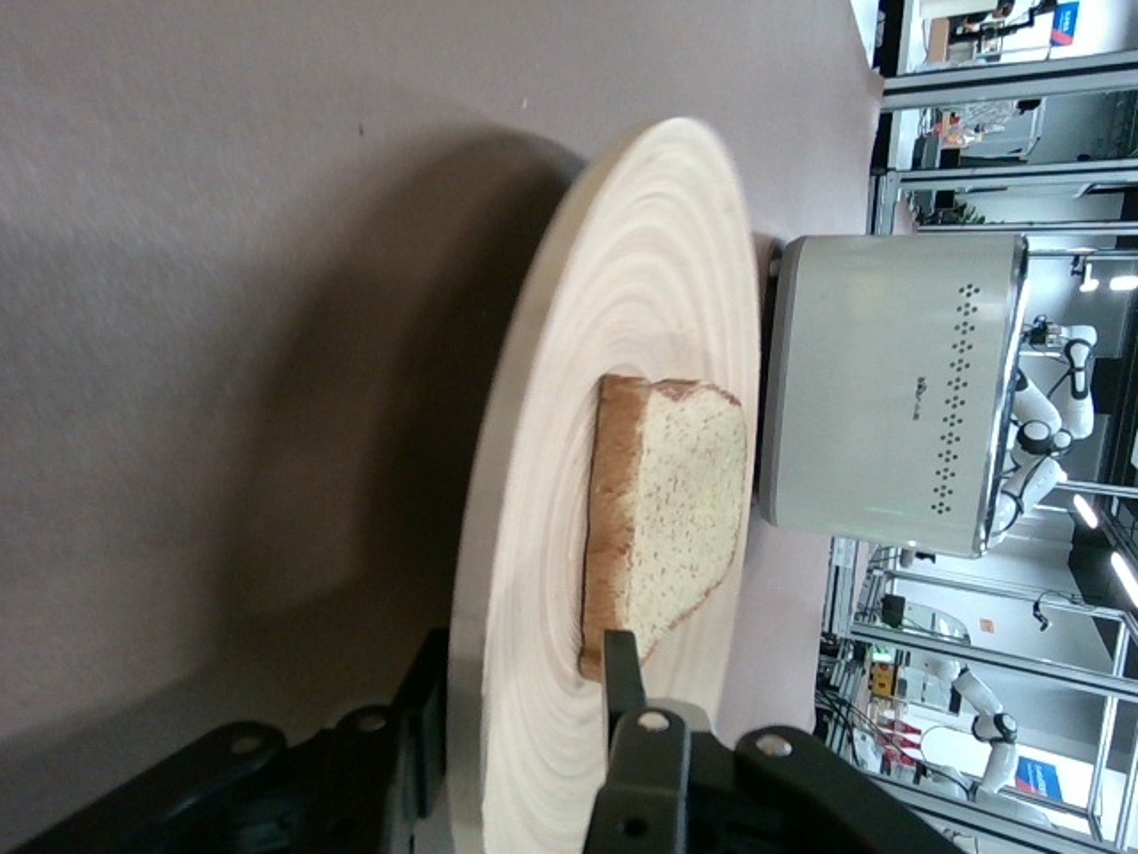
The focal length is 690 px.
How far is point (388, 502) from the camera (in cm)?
18.0
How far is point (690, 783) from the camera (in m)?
0.108
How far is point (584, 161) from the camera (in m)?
0.256
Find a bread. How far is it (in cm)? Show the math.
Pixel: (669, 445)
Edge pixels: (657, 643), (674, 379)
Size in pixels = √((674 − 657)² + (643 − 379)²) = 265 px
Real size ≈ 10.7 cm
Distance = focal length × real size / size in pixels = 690 × 10.7 / 265 = 27.9 cm
